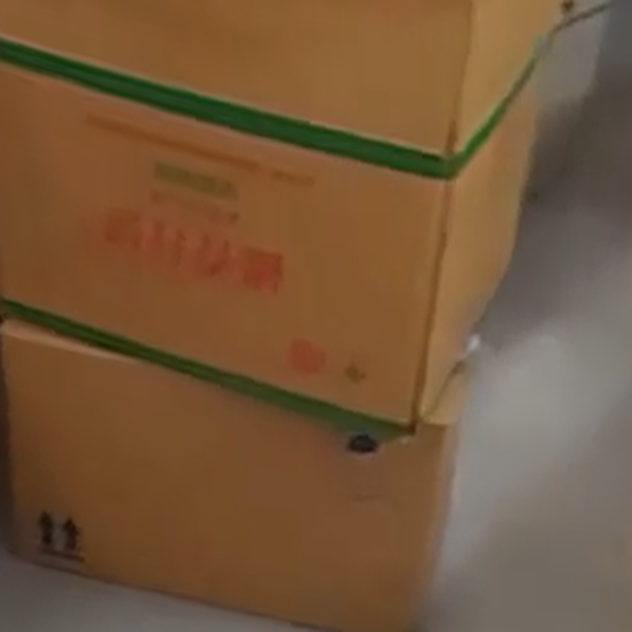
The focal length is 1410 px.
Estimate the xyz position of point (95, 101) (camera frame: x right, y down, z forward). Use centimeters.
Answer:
(-25.3, -24.5, 163.5)

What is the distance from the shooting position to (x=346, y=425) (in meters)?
1.705

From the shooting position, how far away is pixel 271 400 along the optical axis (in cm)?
173.6

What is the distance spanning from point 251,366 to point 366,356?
15.2cm

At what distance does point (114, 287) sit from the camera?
1761 mm

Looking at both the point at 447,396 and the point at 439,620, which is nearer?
the point at 447,396

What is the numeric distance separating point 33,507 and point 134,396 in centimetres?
25.7

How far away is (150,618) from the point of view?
6.768 ft

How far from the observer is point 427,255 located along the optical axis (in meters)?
1.545

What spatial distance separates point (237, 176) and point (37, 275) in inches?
13.99

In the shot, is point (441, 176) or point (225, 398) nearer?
point (441, 176)

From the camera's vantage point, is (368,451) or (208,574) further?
(208,574)

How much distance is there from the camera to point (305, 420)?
172.8cm

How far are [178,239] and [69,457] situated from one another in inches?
15.36

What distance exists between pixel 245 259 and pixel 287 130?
0.657ft

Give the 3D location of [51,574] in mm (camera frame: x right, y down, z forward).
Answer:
(-396, 387, 2095)

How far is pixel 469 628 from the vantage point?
2061mm

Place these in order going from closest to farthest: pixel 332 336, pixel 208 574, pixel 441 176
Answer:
pixel 441 176 → pixel 332 336 → pixel 208 574

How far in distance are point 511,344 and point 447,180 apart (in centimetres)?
112.6

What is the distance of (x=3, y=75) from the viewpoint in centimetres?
166.2

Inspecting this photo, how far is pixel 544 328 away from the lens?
97.22 inches

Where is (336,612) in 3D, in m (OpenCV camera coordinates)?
(0.027, 0.400, 1.884)

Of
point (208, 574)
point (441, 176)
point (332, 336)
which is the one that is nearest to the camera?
point (441, 176)
